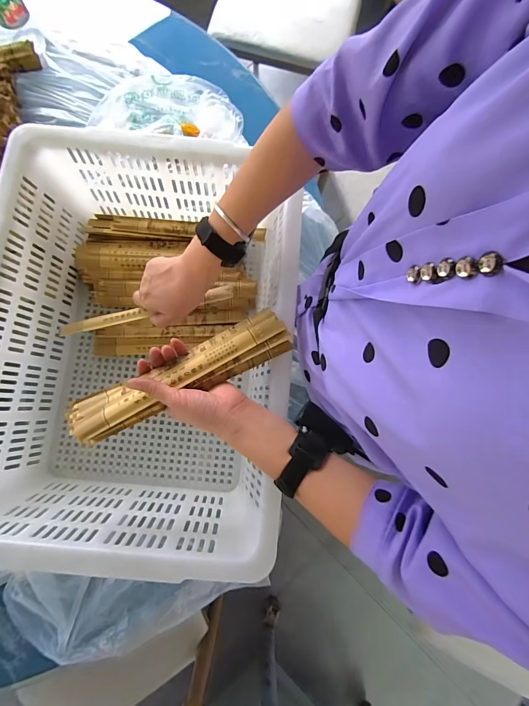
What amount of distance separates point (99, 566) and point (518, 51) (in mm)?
541

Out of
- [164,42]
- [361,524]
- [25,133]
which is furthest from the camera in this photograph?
[164,42]

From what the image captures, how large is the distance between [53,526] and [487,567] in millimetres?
456

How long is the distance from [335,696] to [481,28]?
5.263 ft

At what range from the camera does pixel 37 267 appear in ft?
1.715

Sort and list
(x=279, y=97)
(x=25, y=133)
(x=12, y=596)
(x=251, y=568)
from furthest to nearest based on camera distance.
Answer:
(x=279, y=97) → (x=12, y=596) → (x=25, y=133) → (x=251, y=568)

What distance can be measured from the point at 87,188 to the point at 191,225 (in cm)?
17.5

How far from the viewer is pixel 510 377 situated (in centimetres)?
18.1

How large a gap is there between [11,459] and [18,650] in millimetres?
327

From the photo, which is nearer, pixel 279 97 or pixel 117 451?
pixel 117 451

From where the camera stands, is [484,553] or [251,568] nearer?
[484,553]

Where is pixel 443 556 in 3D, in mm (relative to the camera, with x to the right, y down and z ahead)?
(134, 151, 285)

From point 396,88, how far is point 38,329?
1.796ft

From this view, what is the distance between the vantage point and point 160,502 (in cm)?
54.2

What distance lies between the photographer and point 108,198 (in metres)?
0.584

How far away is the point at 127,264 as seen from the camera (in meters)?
0.597

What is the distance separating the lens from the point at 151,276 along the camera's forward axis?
45.7 cm

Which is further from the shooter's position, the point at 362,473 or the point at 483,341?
the point at 362,473

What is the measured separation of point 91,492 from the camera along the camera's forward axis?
1.805ft

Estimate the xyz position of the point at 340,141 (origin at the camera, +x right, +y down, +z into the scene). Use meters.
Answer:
(0.070, -0.198, 0.322)

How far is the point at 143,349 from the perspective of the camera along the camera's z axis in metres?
0.612

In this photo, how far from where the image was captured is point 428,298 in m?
0.212

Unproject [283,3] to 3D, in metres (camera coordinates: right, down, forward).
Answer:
(0.057, -1.087, 1.045)
